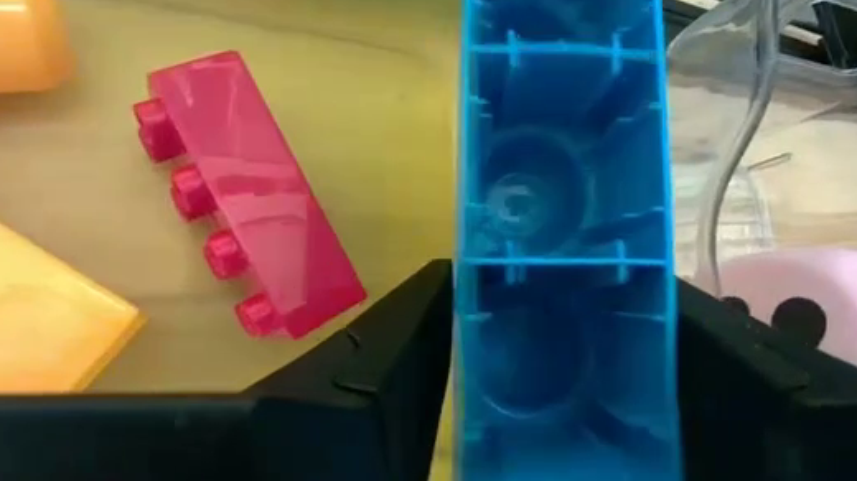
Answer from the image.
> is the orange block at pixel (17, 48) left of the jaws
Yes.
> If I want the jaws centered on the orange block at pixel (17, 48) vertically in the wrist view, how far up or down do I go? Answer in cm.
4.7 up
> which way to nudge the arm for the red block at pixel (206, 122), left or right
left
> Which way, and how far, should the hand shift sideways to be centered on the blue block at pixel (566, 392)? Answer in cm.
0.4 to the right
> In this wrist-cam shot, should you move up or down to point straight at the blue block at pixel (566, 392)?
down
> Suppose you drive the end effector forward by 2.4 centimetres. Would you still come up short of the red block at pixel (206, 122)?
No.
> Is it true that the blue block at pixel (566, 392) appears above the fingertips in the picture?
No.
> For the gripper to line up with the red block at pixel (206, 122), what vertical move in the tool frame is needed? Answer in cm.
3.1 up
